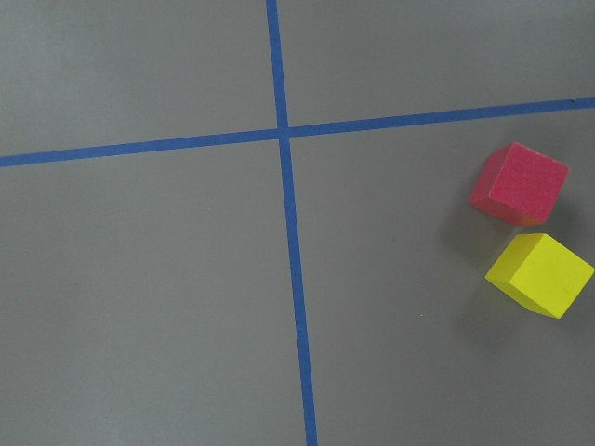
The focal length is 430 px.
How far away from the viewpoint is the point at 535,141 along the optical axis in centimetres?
39.1

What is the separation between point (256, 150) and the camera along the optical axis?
0.400 meters

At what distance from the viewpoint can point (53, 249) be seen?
40.4 centimetres

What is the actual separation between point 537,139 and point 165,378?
0.403 metres

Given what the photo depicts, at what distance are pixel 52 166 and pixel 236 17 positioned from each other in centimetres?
22.4

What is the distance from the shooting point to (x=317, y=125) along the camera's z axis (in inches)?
15.71

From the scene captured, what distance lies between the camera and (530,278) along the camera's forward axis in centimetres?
33.6

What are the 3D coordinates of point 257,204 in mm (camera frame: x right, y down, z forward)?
(-37, -19, 398)

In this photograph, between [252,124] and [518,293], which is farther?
[252,124]

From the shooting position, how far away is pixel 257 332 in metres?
0.393

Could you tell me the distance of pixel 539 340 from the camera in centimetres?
38.4

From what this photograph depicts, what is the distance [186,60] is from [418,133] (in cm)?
22.7

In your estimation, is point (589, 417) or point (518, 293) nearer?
point (518, 293)

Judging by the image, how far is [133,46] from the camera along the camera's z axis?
1.343 ft

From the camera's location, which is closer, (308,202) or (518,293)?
(518,293)

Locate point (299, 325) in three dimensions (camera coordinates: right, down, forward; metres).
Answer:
(0.002, 0.091, 0.392)

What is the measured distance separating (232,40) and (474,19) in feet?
0.739

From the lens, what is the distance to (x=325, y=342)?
1.283 ft

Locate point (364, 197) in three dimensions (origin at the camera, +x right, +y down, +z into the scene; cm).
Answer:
(6.2, -2.5, 39.5)

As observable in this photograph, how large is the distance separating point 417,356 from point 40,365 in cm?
34.8

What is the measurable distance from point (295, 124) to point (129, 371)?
27.3cm
